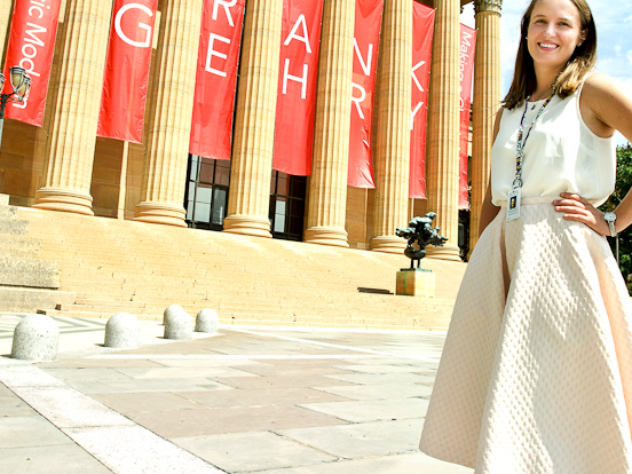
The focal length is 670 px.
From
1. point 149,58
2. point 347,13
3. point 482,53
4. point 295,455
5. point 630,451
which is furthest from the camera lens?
point 482,53

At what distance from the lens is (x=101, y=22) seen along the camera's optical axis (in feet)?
72.4

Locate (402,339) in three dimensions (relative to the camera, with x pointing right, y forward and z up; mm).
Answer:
(1937, 15040, -2244)

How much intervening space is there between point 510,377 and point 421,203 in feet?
102

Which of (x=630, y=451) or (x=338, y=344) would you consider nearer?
(x=630, y=451)

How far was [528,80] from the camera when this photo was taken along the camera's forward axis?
260 centimetres

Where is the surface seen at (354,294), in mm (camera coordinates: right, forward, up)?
(1190, 20566, -1719)

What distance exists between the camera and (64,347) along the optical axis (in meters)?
9.21

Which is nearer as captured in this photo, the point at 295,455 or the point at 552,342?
the point at 552,342

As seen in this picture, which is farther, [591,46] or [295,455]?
[295,455]

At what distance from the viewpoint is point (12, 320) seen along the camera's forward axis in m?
13.1

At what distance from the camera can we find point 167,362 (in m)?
8.11

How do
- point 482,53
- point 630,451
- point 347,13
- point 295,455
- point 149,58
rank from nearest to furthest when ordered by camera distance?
point 630,451, point 295,455, point 149,58, point 347,13, point 482,53

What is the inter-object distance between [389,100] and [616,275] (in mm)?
27815

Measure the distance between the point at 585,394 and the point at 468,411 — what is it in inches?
15.9

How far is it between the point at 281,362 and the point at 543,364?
6.86 metres

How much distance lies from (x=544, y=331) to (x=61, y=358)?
6976mm

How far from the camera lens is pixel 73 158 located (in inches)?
841

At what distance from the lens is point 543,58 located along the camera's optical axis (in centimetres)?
243

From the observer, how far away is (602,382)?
2145mm

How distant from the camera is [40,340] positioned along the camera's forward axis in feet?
25.1

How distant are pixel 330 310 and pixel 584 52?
53.6ft

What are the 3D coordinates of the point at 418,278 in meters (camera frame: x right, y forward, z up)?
(3.40, 22.18, -1.34)
